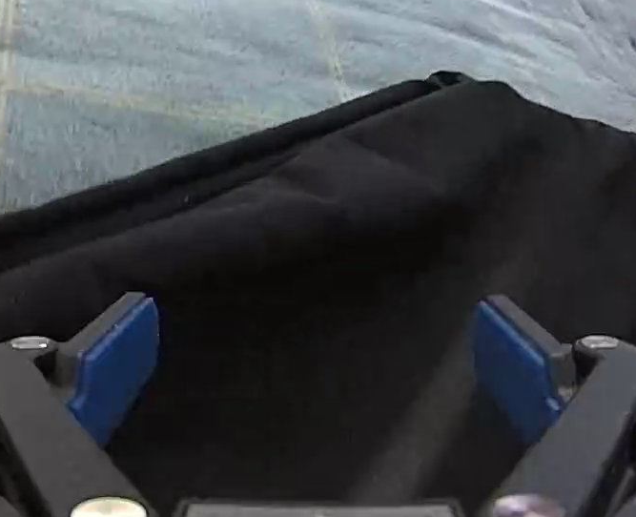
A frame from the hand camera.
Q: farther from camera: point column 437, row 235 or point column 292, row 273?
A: Point column 437, row 235.
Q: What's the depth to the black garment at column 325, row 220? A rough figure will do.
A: 0.27 meters.
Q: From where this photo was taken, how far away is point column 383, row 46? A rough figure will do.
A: 0.38 meters.
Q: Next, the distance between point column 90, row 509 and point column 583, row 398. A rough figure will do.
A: 0.06 meters.
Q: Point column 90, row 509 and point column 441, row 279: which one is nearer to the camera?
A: Point column 90, row 509.
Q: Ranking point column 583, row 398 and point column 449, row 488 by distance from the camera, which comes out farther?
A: Point column 449, row 488.
